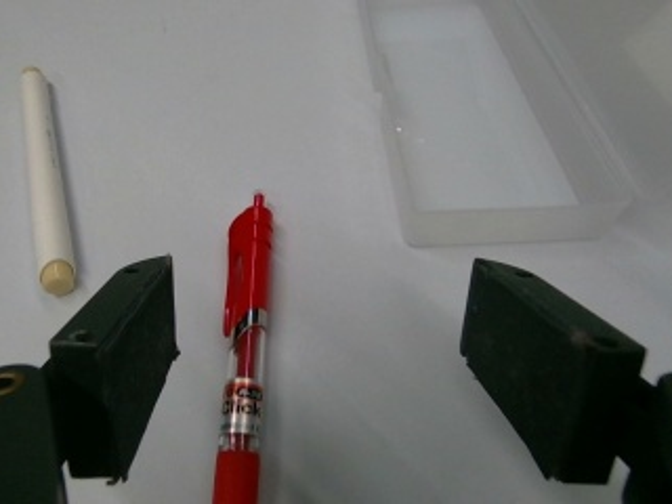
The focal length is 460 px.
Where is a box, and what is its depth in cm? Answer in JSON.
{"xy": [538, 129], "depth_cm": 19.7}
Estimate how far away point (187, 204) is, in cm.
18.8
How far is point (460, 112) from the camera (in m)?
0.207
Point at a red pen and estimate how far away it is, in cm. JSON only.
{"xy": [236, 481], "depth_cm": 11.6}
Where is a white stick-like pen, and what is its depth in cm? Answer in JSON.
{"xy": [53, 250], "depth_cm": 16.8}
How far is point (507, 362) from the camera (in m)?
0.085
